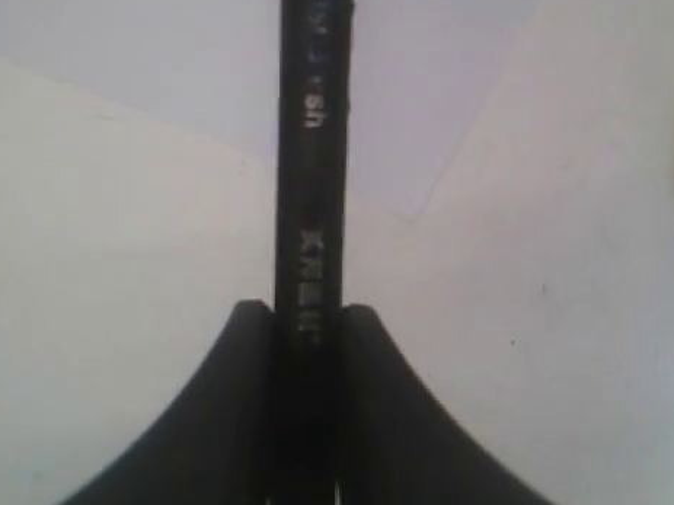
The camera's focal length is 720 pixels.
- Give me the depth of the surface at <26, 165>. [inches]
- 7.7 inches or so.
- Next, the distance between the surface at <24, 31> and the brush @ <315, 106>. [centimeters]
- 11.7 centimeters
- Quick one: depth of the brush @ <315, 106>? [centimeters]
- 10.2 centimeters from the camera.
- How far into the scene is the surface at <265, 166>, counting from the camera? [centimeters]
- Looks like 20.0 centimeters.
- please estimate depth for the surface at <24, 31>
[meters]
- That's 0.181 meters.
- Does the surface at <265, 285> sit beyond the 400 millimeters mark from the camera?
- No
